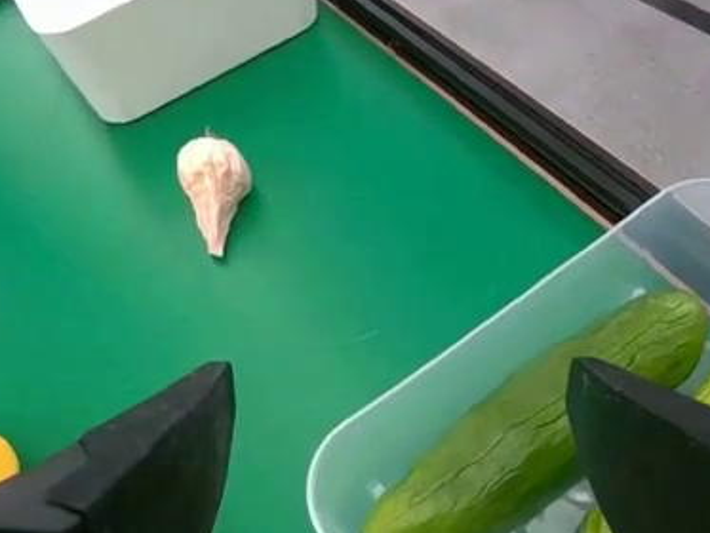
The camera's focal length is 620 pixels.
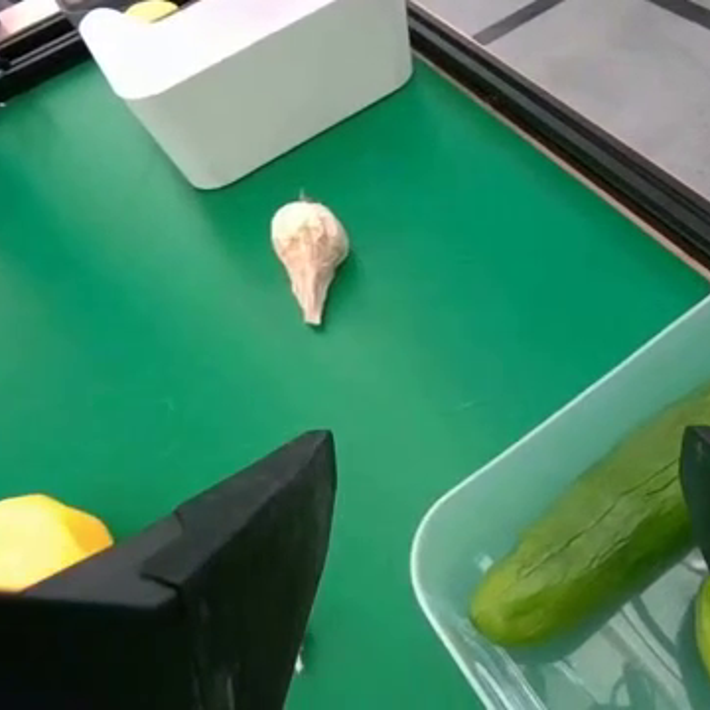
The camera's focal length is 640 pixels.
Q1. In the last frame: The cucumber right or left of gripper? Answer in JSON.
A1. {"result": "right"}

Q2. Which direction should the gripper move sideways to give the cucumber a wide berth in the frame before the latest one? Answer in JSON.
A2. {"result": "left"}

